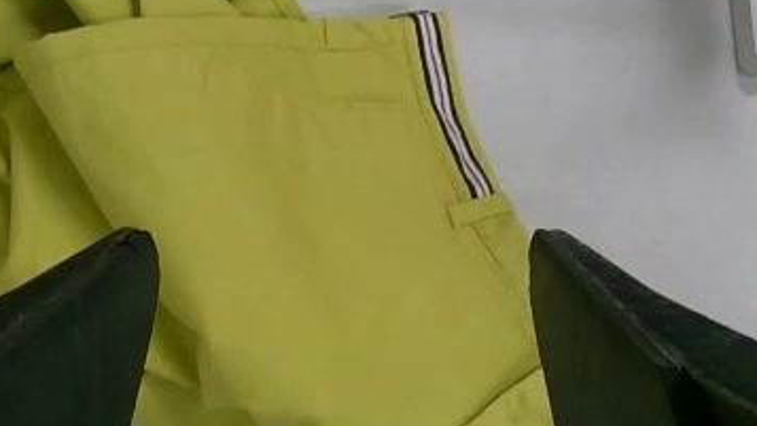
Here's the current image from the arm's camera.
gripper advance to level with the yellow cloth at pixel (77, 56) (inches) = 7.3
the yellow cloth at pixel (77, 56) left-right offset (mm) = left: 126
